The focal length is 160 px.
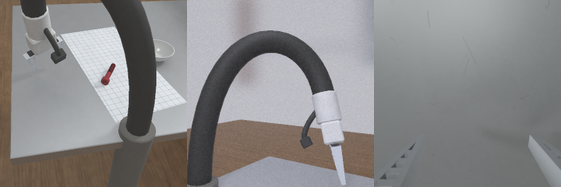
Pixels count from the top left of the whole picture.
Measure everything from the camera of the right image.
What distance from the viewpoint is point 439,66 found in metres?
0.105

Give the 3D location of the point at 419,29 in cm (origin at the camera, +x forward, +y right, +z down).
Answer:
(9.6, -3.0, -3.9)

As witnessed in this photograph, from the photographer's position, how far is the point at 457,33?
0.093 meters

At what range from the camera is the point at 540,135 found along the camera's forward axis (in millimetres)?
118

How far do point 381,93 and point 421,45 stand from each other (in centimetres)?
5.7

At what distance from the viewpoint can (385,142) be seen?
0.158m

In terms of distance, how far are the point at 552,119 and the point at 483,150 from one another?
6.1 centimetres

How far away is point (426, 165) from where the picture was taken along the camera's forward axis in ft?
0.535

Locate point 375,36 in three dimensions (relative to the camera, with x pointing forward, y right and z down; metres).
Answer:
(0.103, -0.062, -0.038)

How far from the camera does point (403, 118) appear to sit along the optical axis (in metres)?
0.136

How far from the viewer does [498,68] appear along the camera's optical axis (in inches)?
3.89

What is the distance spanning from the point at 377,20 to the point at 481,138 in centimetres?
11.3

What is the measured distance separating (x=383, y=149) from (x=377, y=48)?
0.365 feet

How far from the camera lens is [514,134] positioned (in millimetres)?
122

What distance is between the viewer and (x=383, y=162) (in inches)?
6.96

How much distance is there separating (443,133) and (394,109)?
47 mm

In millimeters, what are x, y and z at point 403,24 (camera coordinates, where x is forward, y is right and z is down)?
(96, -40, -43)

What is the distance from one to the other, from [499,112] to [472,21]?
63 mm
